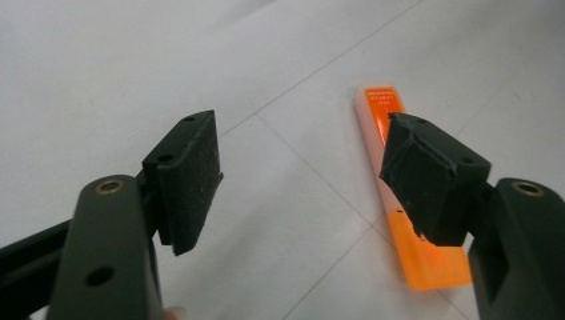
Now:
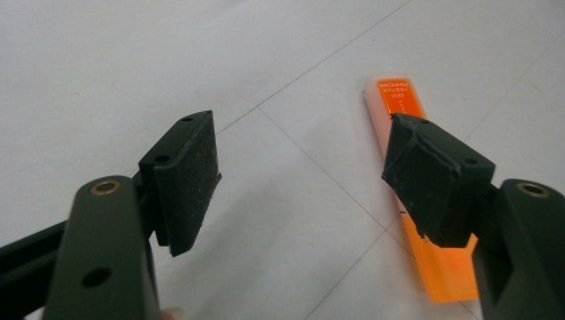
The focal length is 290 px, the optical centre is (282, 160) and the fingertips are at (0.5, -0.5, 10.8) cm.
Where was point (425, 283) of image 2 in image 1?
[406, 273]
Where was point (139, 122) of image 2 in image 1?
[147, 127]
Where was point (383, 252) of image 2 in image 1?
[368, 246]
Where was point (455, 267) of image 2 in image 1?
[431, 256]
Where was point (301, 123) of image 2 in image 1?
[296, 128]
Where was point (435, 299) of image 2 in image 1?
[414, 287]
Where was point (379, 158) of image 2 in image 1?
[367, 160]
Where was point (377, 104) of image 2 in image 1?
[366, 111]
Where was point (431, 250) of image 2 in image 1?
[411, 242]
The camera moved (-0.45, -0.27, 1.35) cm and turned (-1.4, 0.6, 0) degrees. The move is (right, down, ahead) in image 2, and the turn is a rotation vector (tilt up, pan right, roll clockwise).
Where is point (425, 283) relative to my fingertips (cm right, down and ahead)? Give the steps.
In image 1: (406, 273)
Lens distortion: small
Without the rotation = (406, 273) rotated by (1.4, -0.6, 0) degrees = (401, 264)
Disparity in x = 401 - 425 = -24 px
Pixels from centre = 401 - 282 = 119 px
Depth = (focal length * move right - pixels from centre * move ahead) / disparity = (290 * (-0.45) - 119 * 1.35) / (-24) = (-130.5 - 160.65) / (-24) = -291.15 / (-24) = 12.1 cm
Right of the camera = (x - centre x) * depth / focal length = (425 - 282) * 12.1 / 290 = 6.0 cm
Down from the camera = (y - centre y) * depth / focal length = (283 - 160) * 12.1 / 290 = 5.1 cm
Offset = (right, down, depth) - fingertips = (6.0, 5.1, 12.1) - (0.5, -0.5, 10.8) = (5.5, 5.6, 1.3) cm
Between the fingers? no
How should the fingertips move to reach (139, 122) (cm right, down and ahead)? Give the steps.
In image 1: (147, 127)
Lens distortion: small
Without the rotation = (147, 127) rotated by (1.4, -0.6, 0) degrees = (143, 120)
Disparity in x = 143 - 139 = 4 px, too small to triangulate
Depth by eye: about 15.2 cm
Right of the camera = (x - centre x) * depth / focal length = (139 - 282) * 15.2 / 290 = -7.5 cm
Down from the camera = (y - centre y) * depth / focal length = (122 - 160) * 15.2 / 290 = -2.0 cm
Offset = (right, down, depth) - fingertips = (-7.5, -2.0, 15.2) - (0.5, -0.5, 10.8) = (-8.0, -1.5, 4.4) cm
Between the fingers? no
